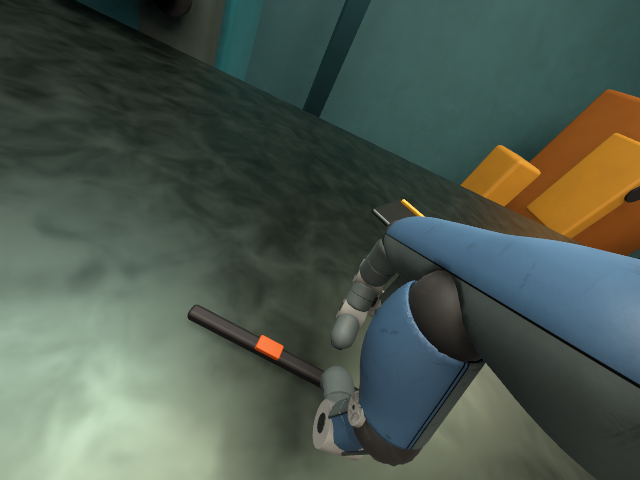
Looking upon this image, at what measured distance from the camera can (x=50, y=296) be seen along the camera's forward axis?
0.206m

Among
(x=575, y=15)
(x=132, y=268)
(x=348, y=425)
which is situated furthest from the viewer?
(x=575, y=15)

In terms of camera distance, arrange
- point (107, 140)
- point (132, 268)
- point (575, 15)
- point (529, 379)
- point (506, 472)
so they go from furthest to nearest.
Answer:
point (575, 15)
point (107, 140)
point (506, 472)
point (132, 268)
point (529, 379)

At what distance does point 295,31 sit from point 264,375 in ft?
11.120

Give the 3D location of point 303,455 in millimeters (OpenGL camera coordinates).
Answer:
(-13, -170, -206)

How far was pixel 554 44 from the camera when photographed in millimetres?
2914

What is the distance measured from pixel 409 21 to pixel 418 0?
169mm

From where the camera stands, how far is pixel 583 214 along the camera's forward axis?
2.473 meters

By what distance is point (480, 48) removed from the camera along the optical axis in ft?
9.528

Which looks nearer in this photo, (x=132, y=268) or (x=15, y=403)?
(x=15, y=403)

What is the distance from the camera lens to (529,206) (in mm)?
2949

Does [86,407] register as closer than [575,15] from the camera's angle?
Yes

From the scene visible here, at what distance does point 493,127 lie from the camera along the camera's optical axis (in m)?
3.513

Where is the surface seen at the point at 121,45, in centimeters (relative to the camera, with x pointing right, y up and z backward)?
(-44.5, 43.6, -58.5)

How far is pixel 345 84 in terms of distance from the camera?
3076 mm

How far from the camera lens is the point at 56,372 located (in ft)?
0.584

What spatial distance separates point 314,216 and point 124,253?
27.0 centimetres

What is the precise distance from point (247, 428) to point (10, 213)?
283 mm

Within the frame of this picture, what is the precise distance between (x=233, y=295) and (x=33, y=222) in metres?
0.190

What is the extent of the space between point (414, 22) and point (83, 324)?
3625mm

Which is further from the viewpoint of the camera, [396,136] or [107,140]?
[396,136]

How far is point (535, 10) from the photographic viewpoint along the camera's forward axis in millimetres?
2706

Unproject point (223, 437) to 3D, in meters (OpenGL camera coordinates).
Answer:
(-0.071, -0.146, -0.193)
